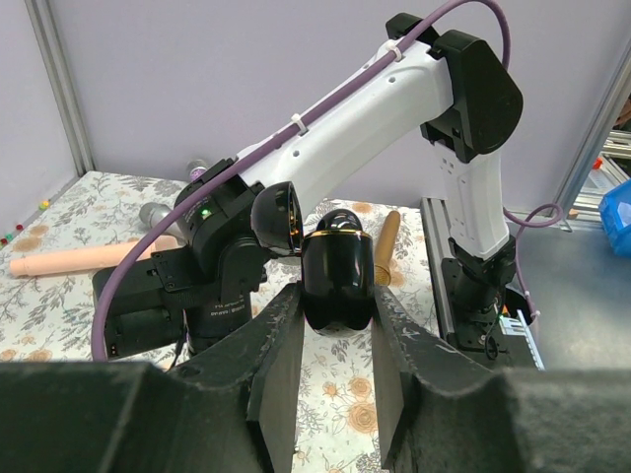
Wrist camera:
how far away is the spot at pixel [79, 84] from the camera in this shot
roughly 84.9cm
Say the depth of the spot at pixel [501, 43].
roughly 71.3cm
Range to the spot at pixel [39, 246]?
roughly 72.2cm
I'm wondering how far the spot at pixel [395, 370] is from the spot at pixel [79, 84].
roughly 95.8cm
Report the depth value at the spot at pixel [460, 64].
roughly 31.0cm
